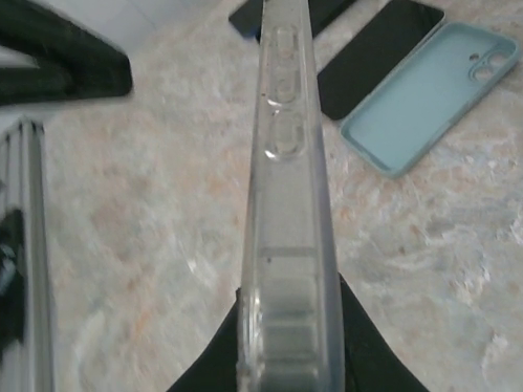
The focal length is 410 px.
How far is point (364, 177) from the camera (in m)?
0.333
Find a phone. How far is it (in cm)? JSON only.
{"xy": [406, 21], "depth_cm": 39.0}
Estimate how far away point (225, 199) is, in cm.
39.1
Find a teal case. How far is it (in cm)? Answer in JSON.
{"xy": [425, 95], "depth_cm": 34.5}
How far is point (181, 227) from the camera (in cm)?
39.9
